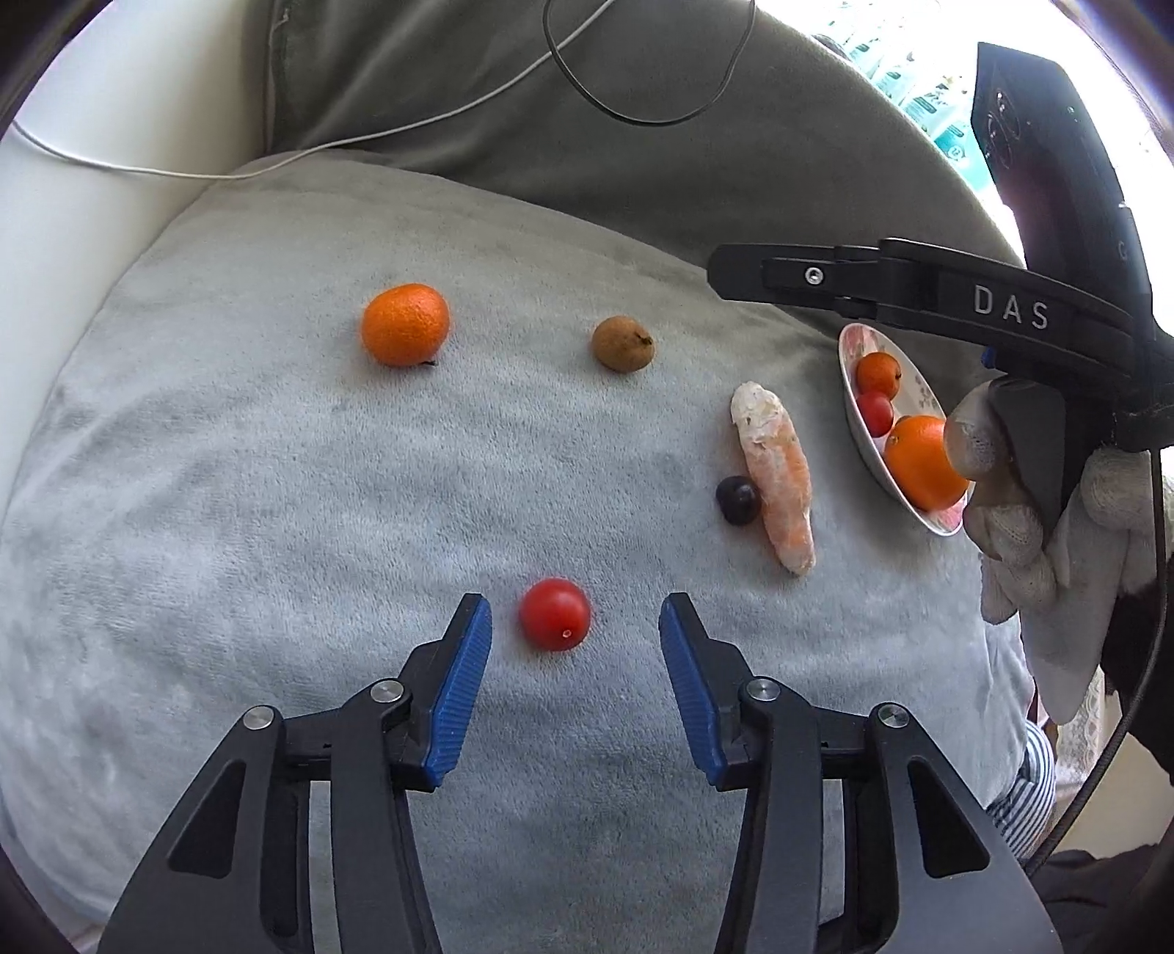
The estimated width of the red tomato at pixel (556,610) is 2.4 cm.
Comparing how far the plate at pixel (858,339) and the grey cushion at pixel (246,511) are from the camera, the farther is the plate.
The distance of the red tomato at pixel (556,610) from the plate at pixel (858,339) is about 31.7 cm.
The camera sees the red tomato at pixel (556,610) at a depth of 14.6 cm.
